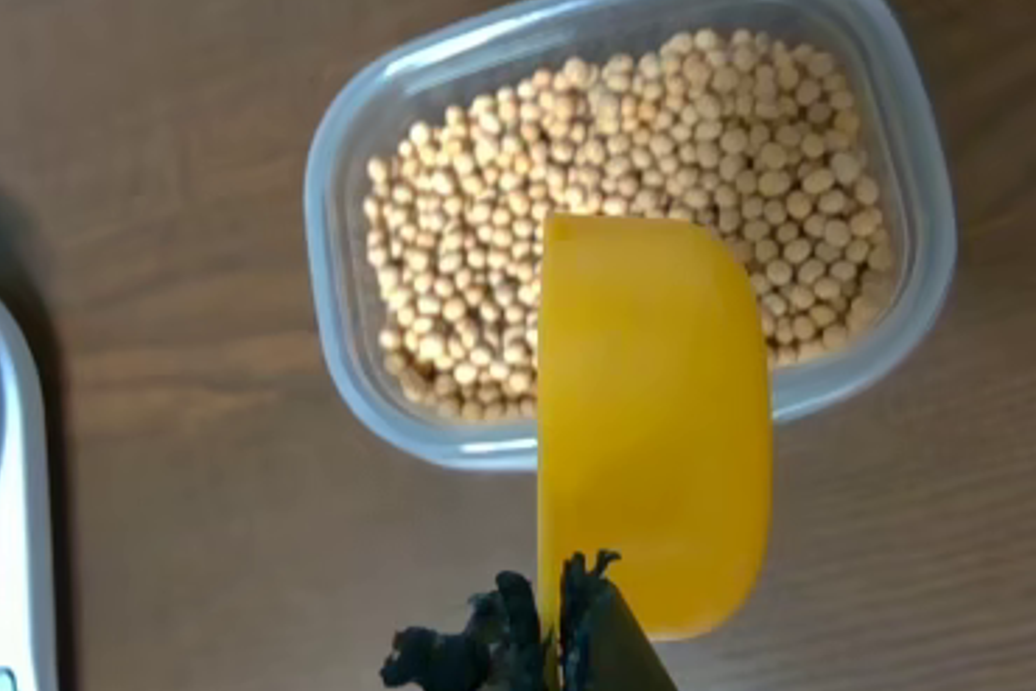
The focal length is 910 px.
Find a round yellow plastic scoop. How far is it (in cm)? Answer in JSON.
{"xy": [653, 356], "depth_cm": 11.7}
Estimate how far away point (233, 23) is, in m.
0.351
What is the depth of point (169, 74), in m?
0.356
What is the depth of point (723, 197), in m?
0.246
